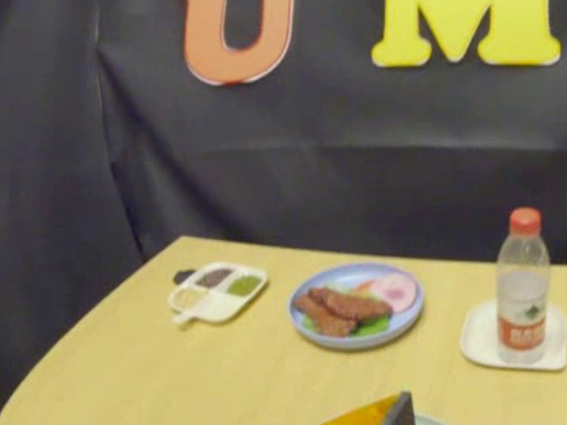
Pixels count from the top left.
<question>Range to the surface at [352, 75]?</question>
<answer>32 in</answer>
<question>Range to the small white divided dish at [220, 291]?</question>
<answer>30 in</answer>
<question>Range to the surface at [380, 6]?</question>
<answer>29 in</answer>
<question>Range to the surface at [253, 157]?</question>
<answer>38 in</answer>
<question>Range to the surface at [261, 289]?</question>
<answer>31 in</answer>
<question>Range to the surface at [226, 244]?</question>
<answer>39 in</answer>
